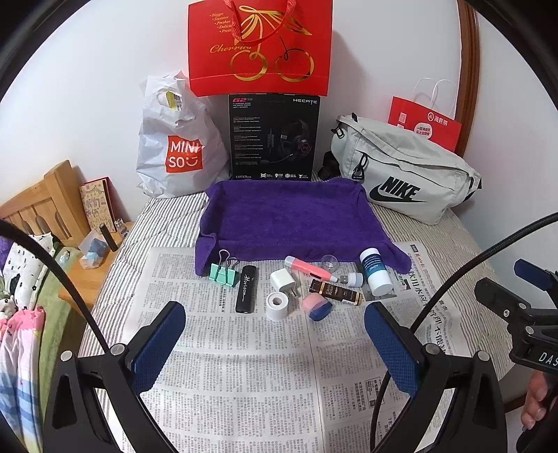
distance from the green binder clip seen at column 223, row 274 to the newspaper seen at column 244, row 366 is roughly 5.5 inches
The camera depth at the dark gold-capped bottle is 11.9 inches.
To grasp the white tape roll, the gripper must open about 1.1 inches.
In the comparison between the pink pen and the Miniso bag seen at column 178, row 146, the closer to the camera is the pink pen.
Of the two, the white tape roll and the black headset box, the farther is the black headset box.
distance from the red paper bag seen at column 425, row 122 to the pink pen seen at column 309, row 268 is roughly 21.1 inches
